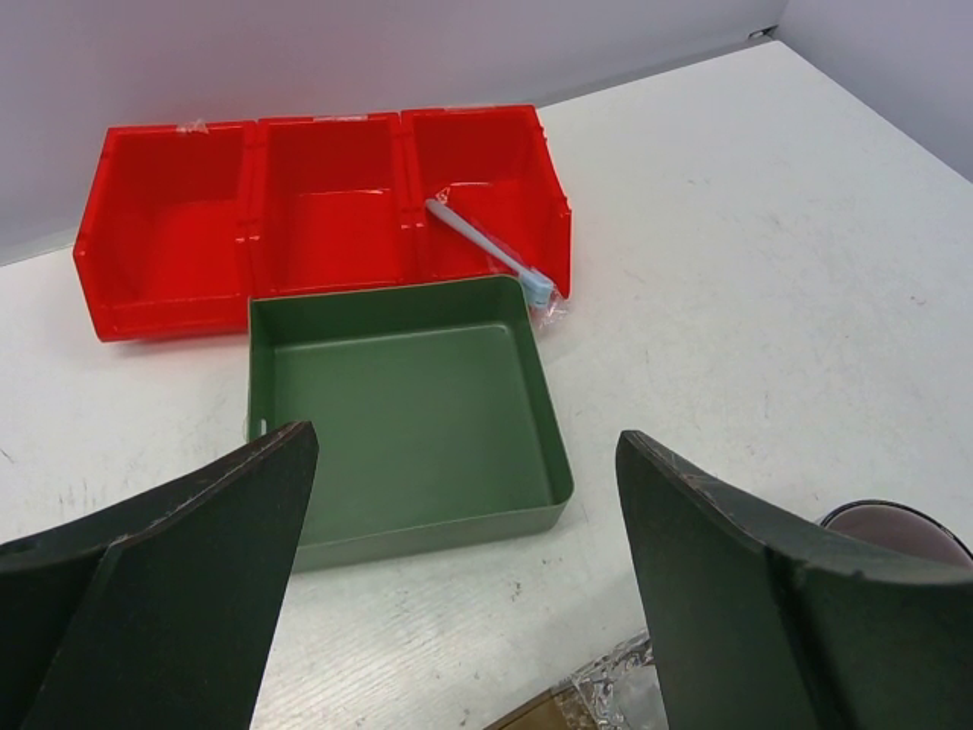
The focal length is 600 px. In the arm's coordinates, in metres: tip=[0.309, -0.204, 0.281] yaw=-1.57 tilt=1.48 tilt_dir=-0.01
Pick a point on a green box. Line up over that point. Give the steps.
Green box: at (417, 380)
Where the gripper would land: (453, 640)
Offset right in the image ≈ -0.035 m
Offset up in the image ≈ 0.185 m
Image right, in the arm's axes = (cos(yaw), sin(yaw)) = (cos(-1.57), sin(-1.57)) = (0.001, -1.000)
Image up, in the arm's axes = (-sin(yaw), cos(yaw)) = (1.000, 0.001)
Move = offset right · image right + offset up · image up = -0.035 · (0.001, -1.000) + 0.185 · (1.000, 0.001) = (0.185, 0.035) m
New position = tip + move = (0.309, -0.204) + (0.185, 0.035) = (0.494, -0.169) m
Distance to move = √(0.185² + 0.035²) = 0.188 m
Already lined up (within 0.02 m)? 0.188 ≥ 0.02, so no
